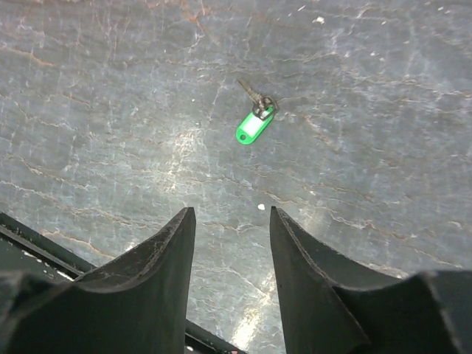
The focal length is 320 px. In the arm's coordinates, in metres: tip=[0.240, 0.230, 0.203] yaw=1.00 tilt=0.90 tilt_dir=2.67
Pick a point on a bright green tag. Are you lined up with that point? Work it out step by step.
Bright green tag: at (254, 125)
Where the gripper would land if lowered straight down: (255, 195)
Offset right in the picture: about 0.000 m
Offset up in the picture: about 0.074 m
Picture right, in the arm's axes = (cos(yaw), sin(yaw)) = (cos(1.00), sin(1.00)) = (0.540, 0.841)
Picture up, in the arm's axes = (-sin(yaw), cos(yaw)) = (-0.841, 0.540)
Move = offset right * picture right + offset up * picture up = 0.000 * (0.540, 0.841) + 0.074 * (-0.841, 0.540) = (-0.062, 0.040) m
Target = tip + move = (0.240, 0.230) + (-0.062, 0.040) = (0.178, 0.270) m
Distance to move = sqrt((-0.062)^2 + 0.040^2) = 0.074 m
Lined up (within 0.02 m)? 0.074 >= 0.02, so no
